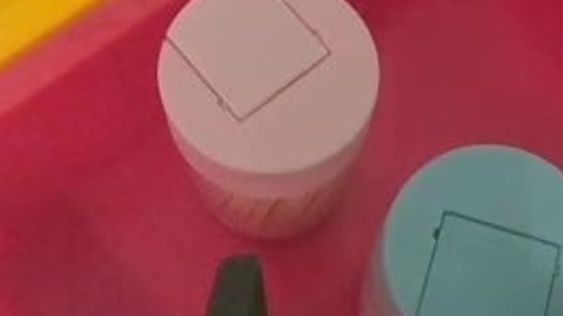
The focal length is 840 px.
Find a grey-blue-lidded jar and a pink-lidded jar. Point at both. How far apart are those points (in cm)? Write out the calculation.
Grey-blue-lidded jar: at (485, 278), depth ≈ 17.9 cm
Pink-lidded jar: at (268, 62), depth ≈ 18.8 cm
Difference in the image plane ≈ 6.7 cm
Depth difference = 18.8 - 17.9 = 0.9 cm
Total distance = √(difference in the image plane² + depth difference²) = √(6.7² + 0.9²) = 6.8 cm
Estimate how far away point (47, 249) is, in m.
0.244
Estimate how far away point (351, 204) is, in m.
0.263
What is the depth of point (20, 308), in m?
0.237
